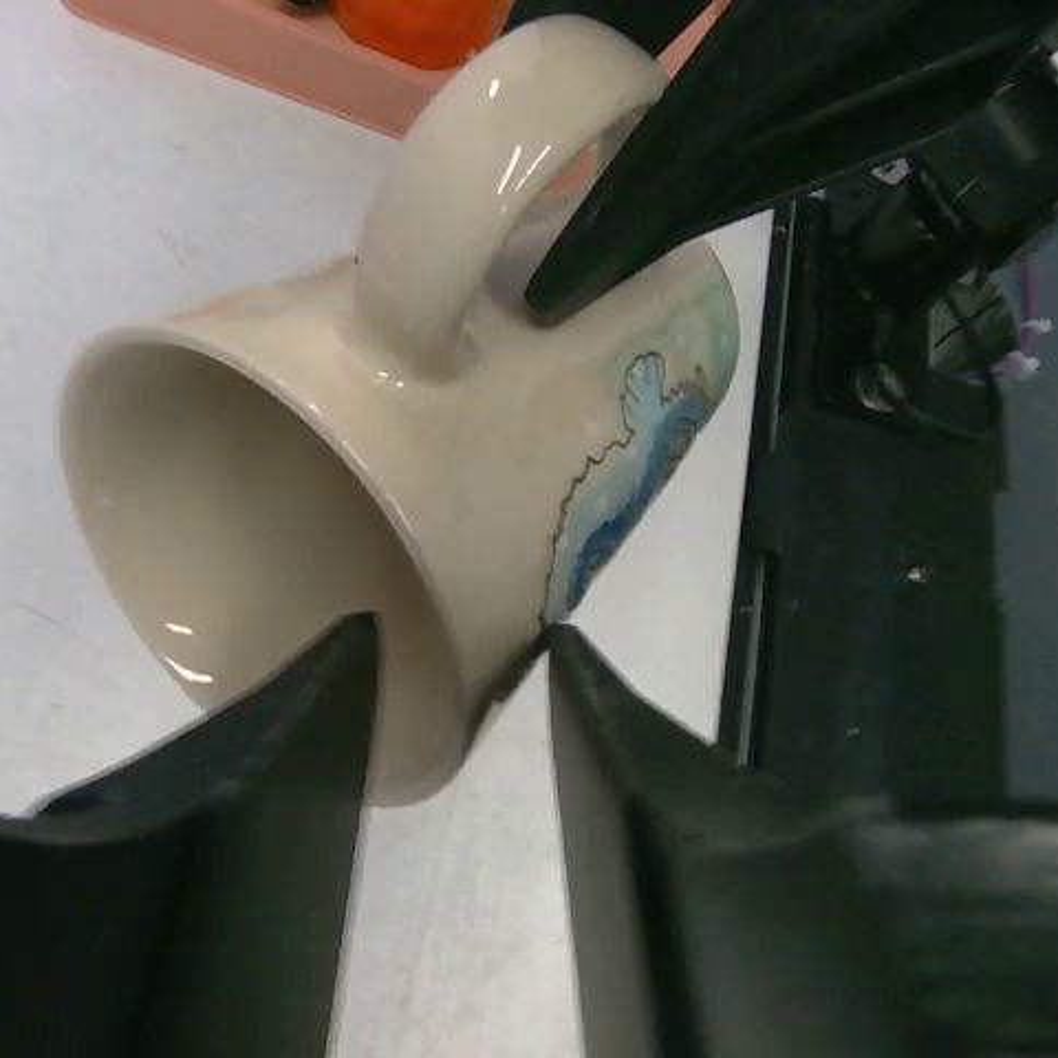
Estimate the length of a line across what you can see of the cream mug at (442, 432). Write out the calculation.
Physical span ≈ 14.0 cm
Edges: (153, 649), (699, 241)
Span in the image = √((699 - 153)² + (649 - 241)²) = 682 px
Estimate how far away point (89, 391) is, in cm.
14.2
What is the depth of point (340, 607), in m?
0.177
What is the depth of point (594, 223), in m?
0.128
